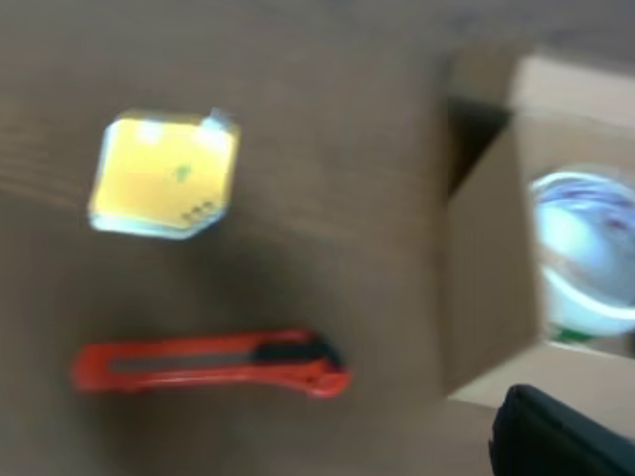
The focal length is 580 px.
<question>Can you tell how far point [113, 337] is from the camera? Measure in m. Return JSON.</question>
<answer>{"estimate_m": 0.313}</answer>
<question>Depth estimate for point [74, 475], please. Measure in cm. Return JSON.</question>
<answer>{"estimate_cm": 27.6}</answer>
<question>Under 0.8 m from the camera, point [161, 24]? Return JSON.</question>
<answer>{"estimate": true}</answer>
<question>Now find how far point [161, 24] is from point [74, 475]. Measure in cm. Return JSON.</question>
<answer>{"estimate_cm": 33.4}</answer>
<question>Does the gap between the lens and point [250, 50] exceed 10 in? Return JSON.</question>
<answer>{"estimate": true}</answer>
